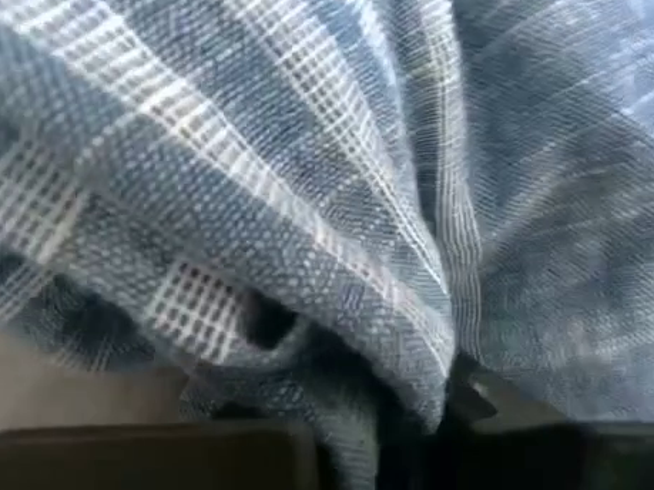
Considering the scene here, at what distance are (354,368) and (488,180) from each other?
0.057 m

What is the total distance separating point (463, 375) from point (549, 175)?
0.053 meters

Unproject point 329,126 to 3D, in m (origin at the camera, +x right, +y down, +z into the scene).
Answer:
(0.000, -0.017, 0.064)

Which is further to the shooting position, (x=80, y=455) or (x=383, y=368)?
(x=383, y=368)

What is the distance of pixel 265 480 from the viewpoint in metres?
0.036

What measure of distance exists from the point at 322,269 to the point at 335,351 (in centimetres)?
1.4

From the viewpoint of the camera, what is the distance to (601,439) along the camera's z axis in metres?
0.035

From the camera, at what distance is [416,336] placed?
2.59 inches

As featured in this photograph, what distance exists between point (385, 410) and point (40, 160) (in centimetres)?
5.8

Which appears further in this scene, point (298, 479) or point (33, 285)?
point (33, 285)

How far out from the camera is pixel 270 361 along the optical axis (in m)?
0.061

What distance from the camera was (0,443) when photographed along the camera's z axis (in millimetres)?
35

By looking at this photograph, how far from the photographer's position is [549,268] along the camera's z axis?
106 millimetres

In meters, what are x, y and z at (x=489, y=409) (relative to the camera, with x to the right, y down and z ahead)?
(0.021, 0.022, 0.061)

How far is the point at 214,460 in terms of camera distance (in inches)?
1.38

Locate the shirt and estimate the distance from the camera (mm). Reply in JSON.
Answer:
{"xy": [395, 375], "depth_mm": 65}

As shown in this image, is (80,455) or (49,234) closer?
(80,455)

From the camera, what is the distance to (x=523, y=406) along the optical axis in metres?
0.062
